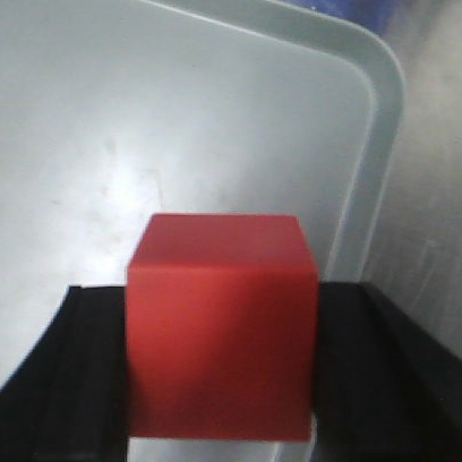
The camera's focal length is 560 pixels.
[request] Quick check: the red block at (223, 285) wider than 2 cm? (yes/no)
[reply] Yes.
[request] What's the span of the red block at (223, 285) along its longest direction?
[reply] 4.8 cm.
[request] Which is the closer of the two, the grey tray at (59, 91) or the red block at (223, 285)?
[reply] The red block.
